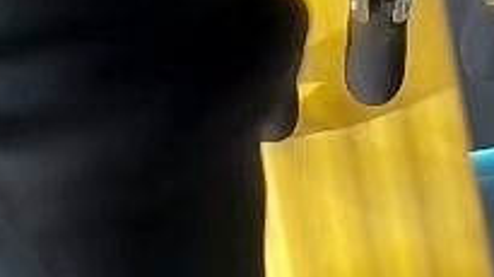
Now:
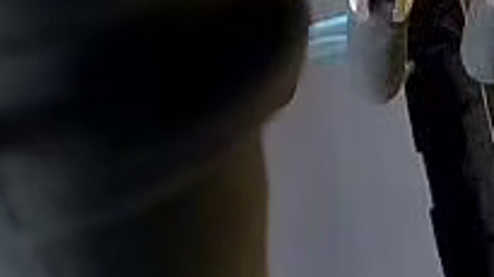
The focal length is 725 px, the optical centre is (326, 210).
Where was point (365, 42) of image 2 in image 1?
on the gripper
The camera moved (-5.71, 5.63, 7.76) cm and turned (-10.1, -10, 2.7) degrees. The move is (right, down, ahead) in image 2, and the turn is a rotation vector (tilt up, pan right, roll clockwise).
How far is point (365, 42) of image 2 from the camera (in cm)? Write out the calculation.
In image 1: it moves with the camera, so can't triangulate
Depth by eye ≈ 18.1 cm
